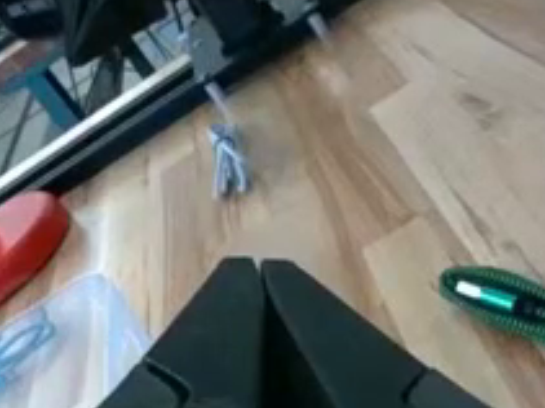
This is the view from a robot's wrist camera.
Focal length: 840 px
Input: Range to point 406,16? Answer in millimetres.
Output: 657 mm.
Input: Please tell me the depth of point 355,383 as seen from the camera. Answer in millimetres.
Output: 73 mm.
Input: depth of point 318,55
Answer in millimetres.
Output: 697 mm.
Input: Quick sanity check: point 176,179 more than 1000 mm out from the camera? (Y/N)
Output: N.
